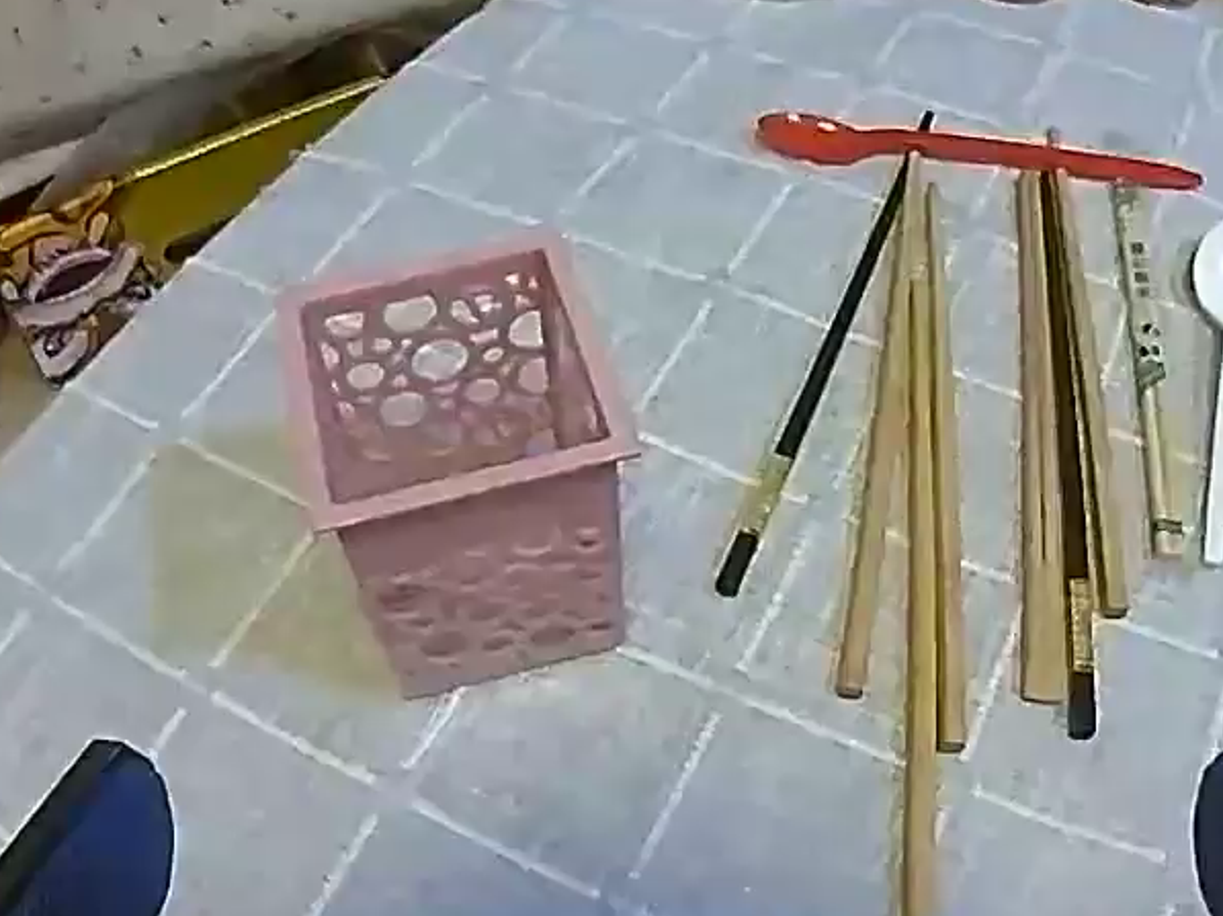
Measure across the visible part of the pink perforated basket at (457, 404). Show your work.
Real size ≈ 11.5 cm
Edges: (419, 271), (524, 669)
Size in pixels = √((524 - 419)² + (669 - 271)²) = 412 px
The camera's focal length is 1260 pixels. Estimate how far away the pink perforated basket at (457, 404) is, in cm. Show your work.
Depth = focal length × real size / size in pixels = 1260 × 11.5 / 412 = 35.2 cm
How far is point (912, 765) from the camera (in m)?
0.340
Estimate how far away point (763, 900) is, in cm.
31.9
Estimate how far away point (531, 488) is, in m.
0.287
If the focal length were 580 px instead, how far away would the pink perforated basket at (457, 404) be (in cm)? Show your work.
Depth = focal length × real size / size in pixels = 580 × 11.5 / 412 = 16.2 cm
